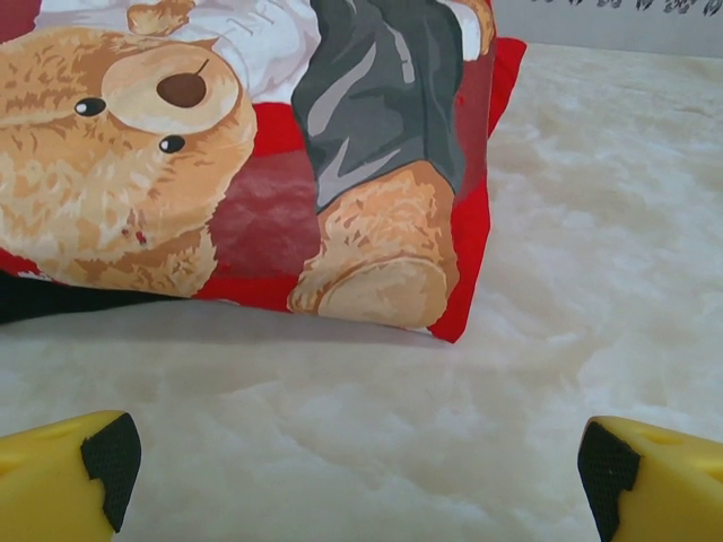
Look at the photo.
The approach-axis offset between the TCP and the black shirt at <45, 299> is 0.084 m.
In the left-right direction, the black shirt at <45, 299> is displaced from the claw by 0.125 m left.
